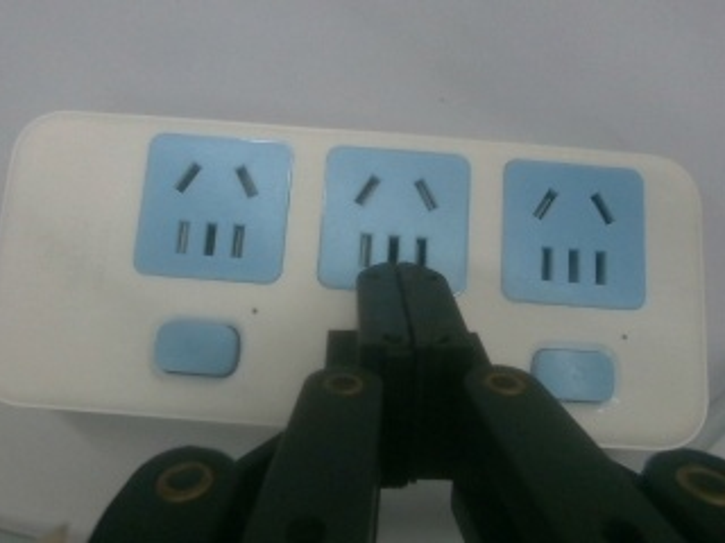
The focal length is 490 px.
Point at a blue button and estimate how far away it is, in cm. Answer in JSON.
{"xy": [198, 347], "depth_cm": 10.3}
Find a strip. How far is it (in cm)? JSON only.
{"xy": [75, 340], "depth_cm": 10.5}
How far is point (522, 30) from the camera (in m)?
0.159
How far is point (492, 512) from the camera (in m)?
0.063
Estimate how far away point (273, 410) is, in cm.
10.2
